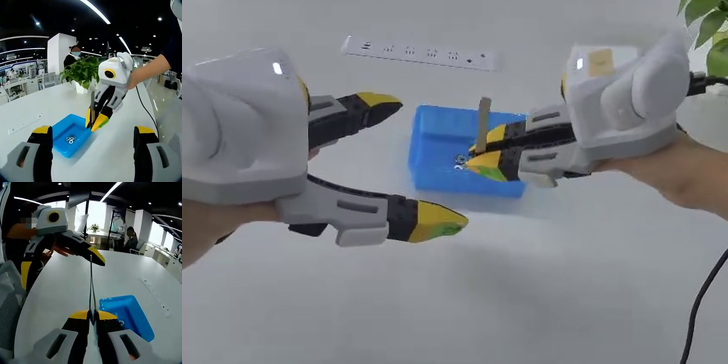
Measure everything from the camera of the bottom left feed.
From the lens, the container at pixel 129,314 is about 220 mm away.
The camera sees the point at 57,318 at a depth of 194 mm.
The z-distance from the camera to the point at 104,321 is 75 mm.
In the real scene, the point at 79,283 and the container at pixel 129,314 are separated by 232 mm, point to point.
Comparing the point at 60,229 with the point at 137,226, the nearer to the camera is the point at 60,229.
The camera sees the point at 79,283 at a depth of 338 mm.
